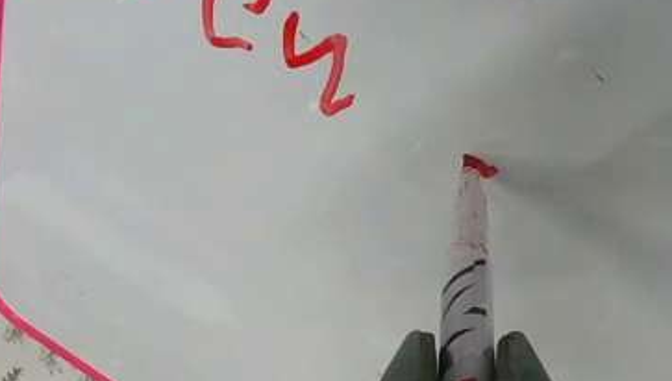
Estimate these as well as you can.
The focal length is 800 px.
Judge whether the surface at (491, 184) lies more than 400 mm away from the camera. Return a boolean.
false
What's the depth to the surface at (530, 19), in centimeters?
16.1
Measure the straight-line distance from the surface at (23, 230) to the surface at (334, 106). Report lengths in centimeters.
16.4
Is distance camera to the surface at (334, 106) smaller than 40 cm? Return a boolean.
true
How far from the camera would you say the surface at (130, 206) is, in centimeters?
27.4
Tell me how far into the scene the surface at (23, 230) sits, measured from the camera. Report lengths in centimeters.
31.6
